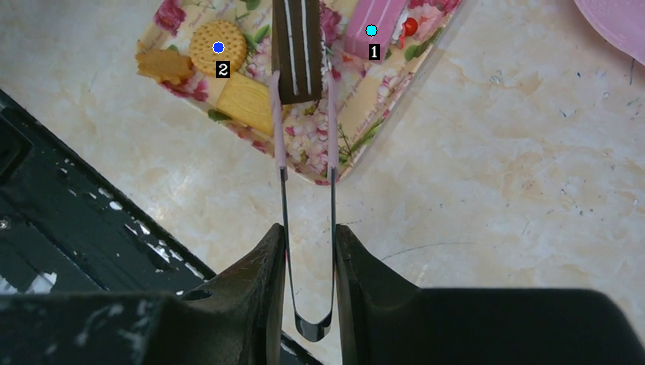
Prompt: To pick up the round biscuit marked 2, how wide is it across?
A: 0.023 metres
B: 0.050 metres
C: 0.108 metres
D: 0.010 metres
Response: B

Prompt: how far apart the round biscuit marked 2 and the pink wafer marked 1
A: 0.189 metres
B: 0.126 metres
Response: B

